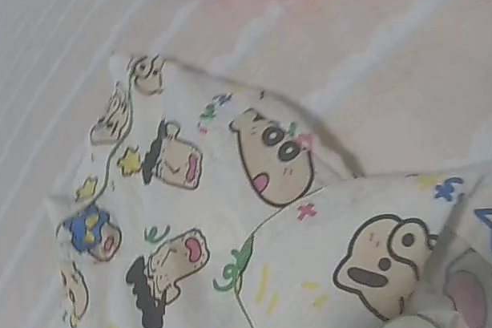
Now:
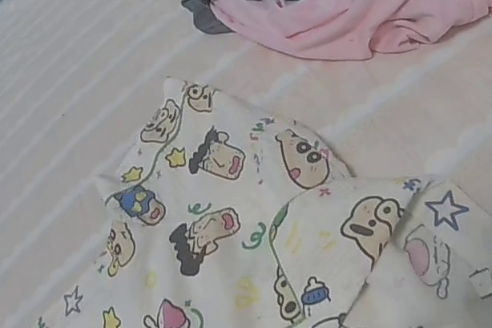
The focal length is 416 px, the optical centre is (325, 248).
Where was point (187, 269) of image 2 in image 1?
[150, 322]
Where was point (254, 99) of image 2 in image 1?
[214, 65]
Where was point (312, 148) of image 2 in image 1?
[287, 136]
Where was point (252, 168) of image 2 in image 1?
[213, 171]
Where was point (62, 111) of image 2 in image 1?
[27, 112]
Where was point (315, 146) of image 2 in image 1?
[291, 131]
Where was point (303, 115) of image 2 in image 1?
[278, 79]
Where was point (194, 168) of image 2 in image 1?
[147, 176]
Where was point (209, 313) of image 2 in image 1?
out of view
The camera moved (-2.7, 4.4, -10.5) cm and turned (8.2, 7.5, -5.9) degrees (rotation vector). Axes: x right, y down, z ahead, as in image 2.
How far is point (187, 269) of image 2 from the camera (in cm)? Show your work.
In image 1: (150, 322)
Lens distortion: too large to triangulate
Estimated depth ≈ 30.2 cm
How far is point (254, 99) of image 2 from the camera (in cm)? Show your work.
In image 1: (214, 65)
Lens distortion: too large to triangulate
Estimated depth ≈ 35.3 cm
